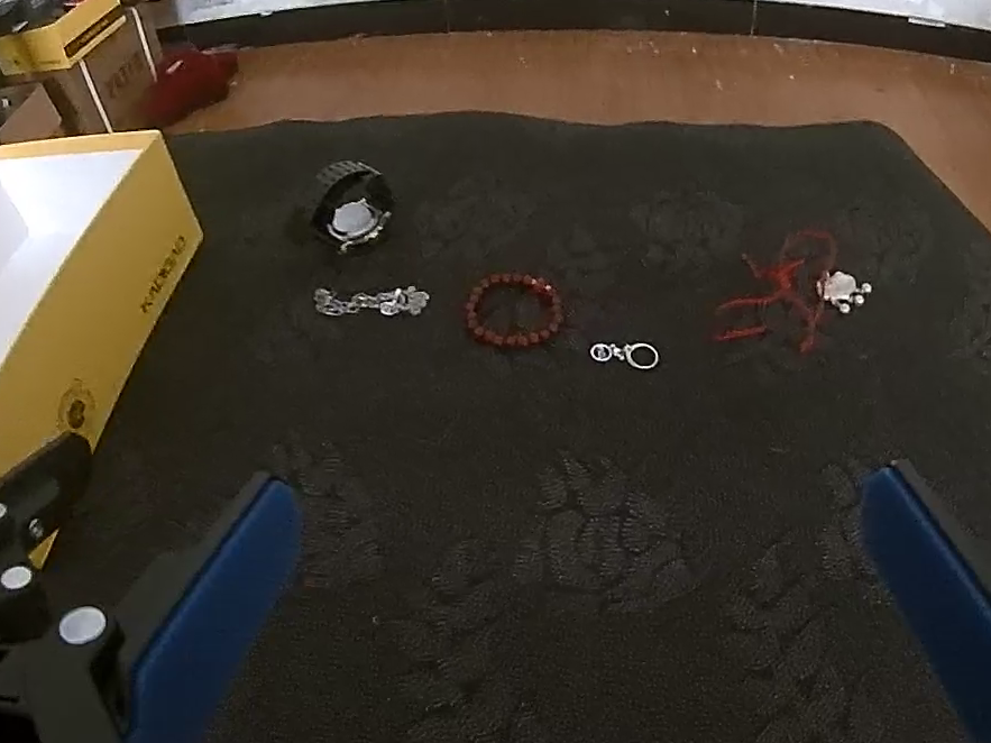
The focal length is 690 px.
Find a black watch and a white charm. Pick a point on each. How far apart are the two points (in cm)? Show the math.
Black watch: at (352, 200), depth ~ 49.1 cm
White charm: at (845, 291), depth ~ 46.6 cm
Offset across the image ~ 36.5 cm
Depth offset = 49.1 - 46.6 = 2.5 cm
Straight-line distance = sqrt(offset across the image**2 + depth offset**2) = sqrt(36.5**2 + 2.5**2) = 36.6 cm
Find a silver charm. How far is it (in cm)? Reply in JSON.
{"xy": [402, 301], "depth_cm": 46.1}
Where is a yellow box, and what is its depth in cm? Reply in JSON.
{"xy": [34, 230], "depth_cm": 50.8}
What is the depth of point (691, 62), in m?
1.586
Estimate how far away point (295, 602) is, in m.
0.313
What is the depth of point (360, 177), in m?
0.478
